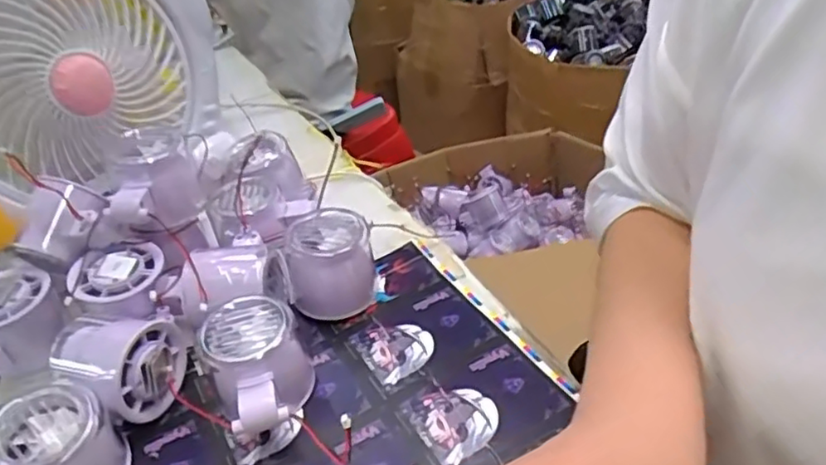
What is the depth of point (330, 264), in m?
0.410
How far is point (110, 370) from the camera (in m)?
0.362
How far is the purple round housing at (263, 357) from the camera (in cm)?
36.8
